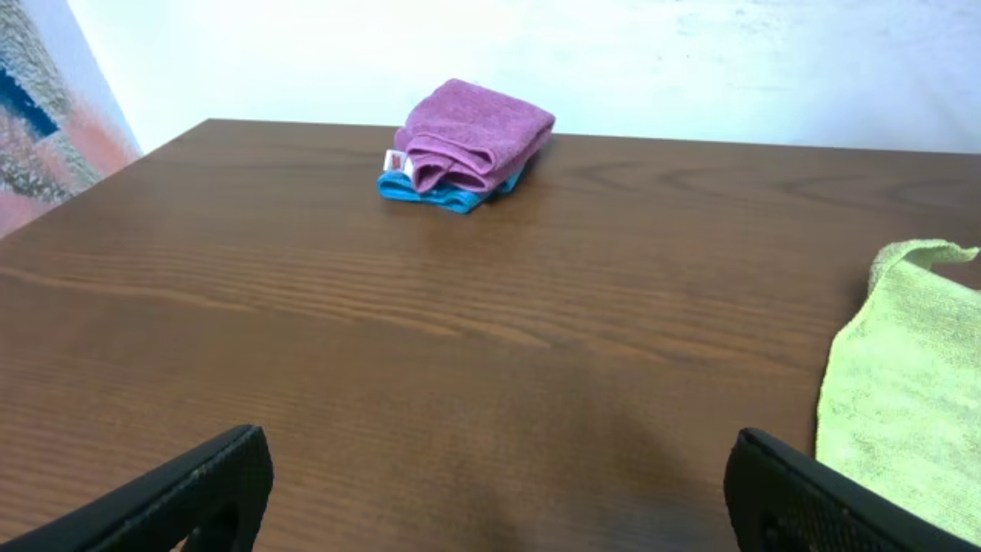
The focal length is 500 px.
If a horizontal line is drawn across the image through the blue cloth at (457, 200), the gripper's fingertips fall below it.
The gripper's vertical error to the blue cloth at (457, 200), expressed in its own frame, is 2.6 inches down.
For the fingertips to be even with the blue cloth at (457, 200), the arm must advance 14.8 inches.
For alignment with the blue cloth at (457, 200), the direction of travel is left.
